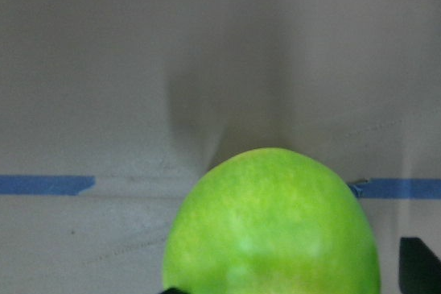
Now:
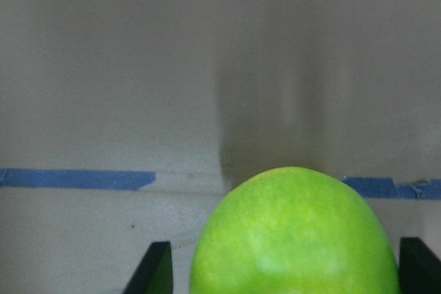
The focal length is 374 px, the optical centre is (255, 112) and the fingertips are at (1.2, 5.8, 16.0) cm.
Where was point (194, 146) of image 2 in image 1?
[135, 148]
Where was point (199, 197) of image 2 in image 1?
[140, 201]
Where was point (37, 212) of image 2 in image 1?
out of view
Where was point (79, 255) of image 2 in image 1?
[15, 264]
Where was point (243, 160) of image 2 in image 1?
[187, 163]
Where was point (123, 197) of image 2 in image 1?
[60, 203]
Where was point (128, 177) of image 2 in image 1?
[65, 182]
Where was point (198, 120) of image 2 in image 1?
[139, 122]
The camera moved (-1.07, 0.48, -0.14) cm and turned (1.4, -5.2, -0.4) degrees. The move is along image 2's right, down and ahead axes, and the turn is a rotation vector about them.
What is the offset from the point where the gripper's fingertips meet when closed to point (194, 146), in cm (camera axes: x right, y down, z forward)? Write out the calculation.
In image 1: (135, 148)
Lens distortion: small
Corrected for the turn = (135, 148) rotated by (-1.4, 5.2, 0.4) degrees = (171, 156)
Parallax in x = 171 - 194 = -23 px
Pixels from centre = 171 - 255 = -84 px
Depth = (focal length · move right - pixels from centre · move ahead) / parallax = (374 · (-1.07) - (-84) · (-0.14)) / (-23) = (-400.18 - 11.76) / (-23) = -411.94 / (-23) = 17.9 cm
Right of the camera = (x - centre x) · depth / focal length = (194 - 255) · 17.9 / 374 = -2.9 cm
Down from the camera = (y - centre y) · depth / focal length = (146 - 112) · 17.9 / 374 = 1.6 cm
Offset = (right, down, depth) - fingertips = (-2.9, 1.6, 17.9) - (1.2, 5.8, 16.0) = (-4.1, -4.2, 1.9) cm
Between the fingers? no
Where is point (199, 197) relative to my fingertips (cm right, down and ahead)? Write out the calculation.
In image 1: (140, 201)
Lens distortion: small
Corrected for the turn = (140, 201) rotated by (-1.4, 5.2, 0.4) degrees = (175, 208)
Parallax in x = 175 - 199 = -24 px
Pixels from centre = 175 - 255 = -80 px
Depth = (focal length · move right - pixels from centre · move ahead) / parallax = (374 · (-1.07) - (-80) · (-0.14)) / (-24) = (-400.18 - 11.2) / (-24) = -411.38 / (-24) = 17.1 cm
Right of the camera = (x - centre x) · depth / focal length = (199 - 255) · 17.1 / 374 = -2.6 cm
Down from the camera = (y - centre y) · depth / focal length = (197 - 112) · 17.1 / 374 = 3.9 cm
Offset = (right, down, depth) - fingertips = (-2.6, 3.9, 17.1) - (1.2, 5.8, 16.0) = (-3.8, -1.9, 1.1) cm
Between the fingers? no
